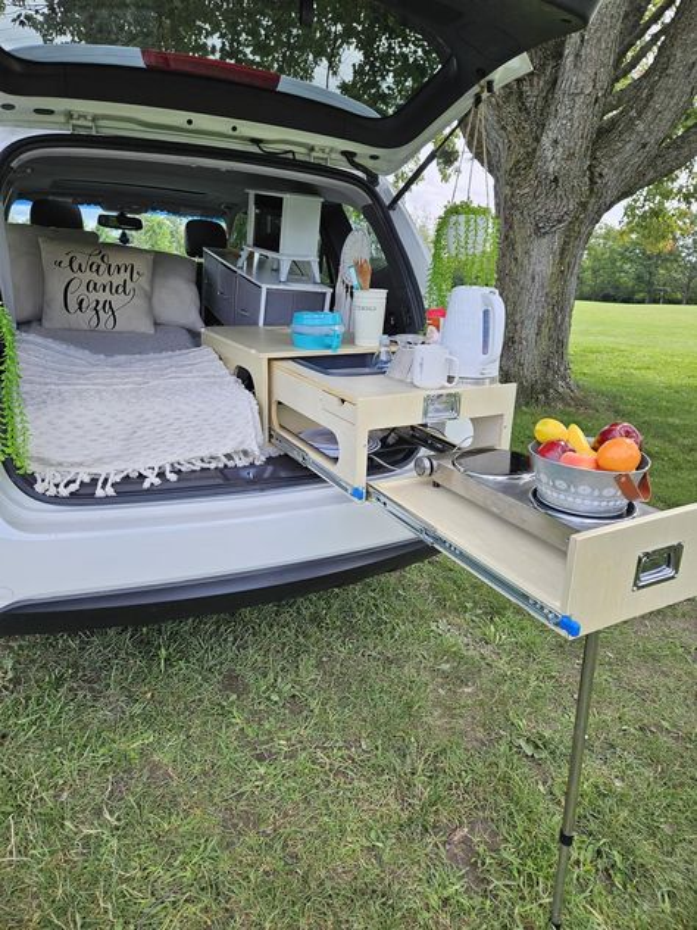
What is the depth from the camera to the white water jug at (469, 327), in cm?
144.4
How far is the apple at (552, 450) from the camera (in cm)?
108.0
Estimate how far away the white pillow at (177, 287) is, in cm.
278.1
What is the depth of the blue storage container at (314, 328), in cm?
174.5
